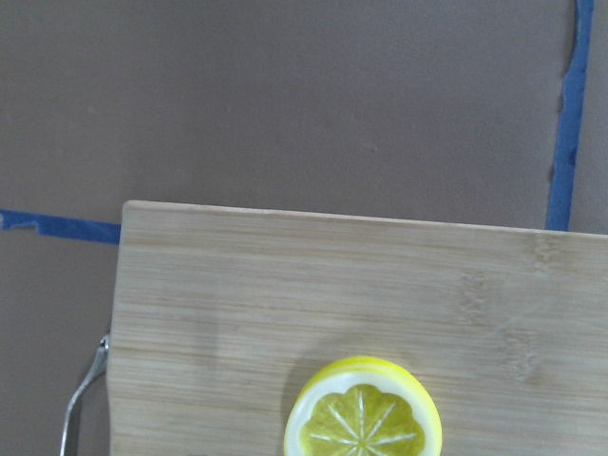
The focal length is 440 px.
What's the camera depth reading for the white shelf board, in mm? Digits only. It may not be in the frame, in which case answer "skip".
skip
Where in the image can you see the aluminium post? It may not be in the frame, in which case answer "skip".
skip
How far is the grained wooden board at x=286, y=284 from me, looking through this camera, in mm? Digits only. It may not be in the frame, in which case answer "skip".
192
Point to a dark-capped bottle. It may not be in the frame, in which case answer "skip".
skip
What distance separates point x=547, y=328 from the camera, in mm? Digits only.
186
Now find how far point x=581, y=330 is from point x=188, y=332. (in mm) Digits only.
169
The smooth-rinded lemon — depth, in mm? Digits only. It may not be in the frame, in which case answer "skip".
172
